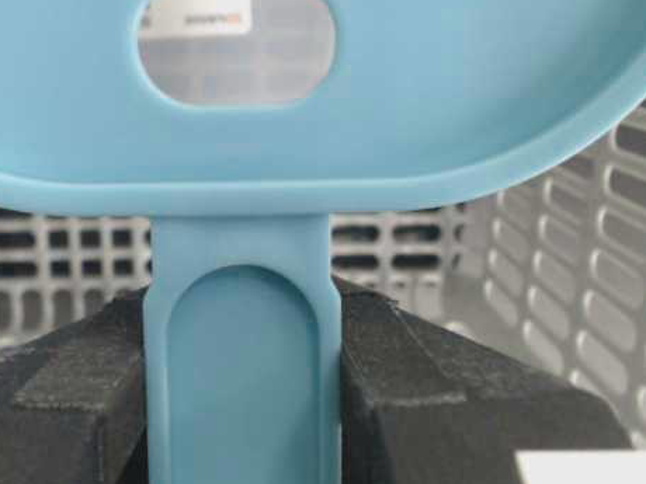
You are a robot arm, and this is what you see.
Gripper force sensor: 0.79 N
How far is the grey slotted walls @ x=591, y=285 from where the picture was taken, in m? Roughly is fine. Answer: The grey slotted walls @ x=591, y=285 is at a depth of 0.32m.
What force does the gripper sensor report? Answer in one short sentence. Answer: The gripper force sensor reports 0.79 N.
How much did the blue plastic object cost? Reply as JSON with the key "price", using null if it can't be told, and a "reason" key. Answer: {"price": null, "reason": "The photo doesn't show what it cost."}
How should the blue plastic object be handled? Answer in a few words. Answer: Grip its handle firmly and keep it steady.
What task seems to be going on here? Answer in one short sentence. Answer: The gripper seems to be holding a blue plastic object by its handle, over or inside a slotted basket.
